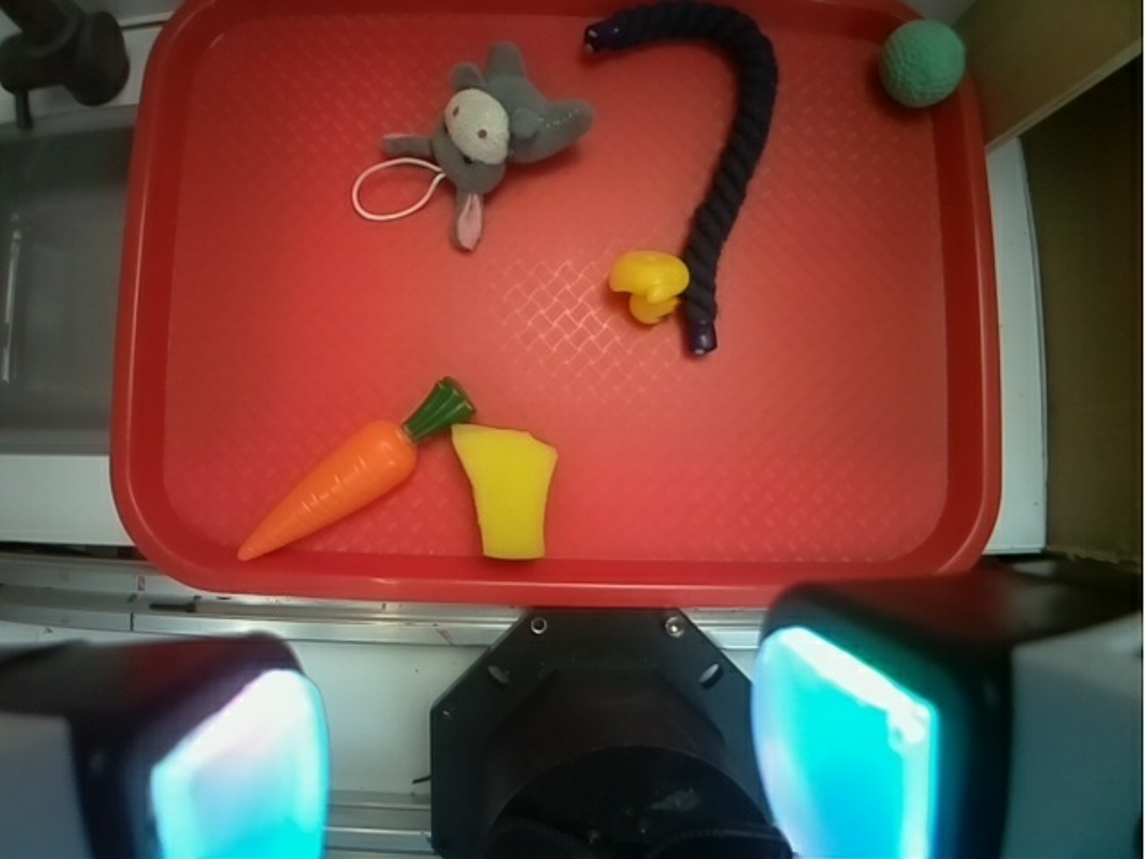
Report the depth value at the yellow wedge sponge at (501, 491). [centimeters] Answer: roughly 25.6cm
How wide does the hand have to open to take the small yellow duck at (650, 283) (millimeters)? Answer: roughly 30mm
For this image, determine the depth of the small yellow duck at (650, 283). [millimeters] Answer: roughly 275mm
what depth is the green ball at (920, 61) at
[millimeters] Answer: roughly 279mm
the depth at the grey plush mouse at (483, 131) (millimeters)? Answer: roughly 259mm
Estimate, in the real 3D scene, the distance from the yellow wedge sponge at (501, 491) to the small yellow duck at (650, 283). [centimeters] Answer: roughly 11.8cm
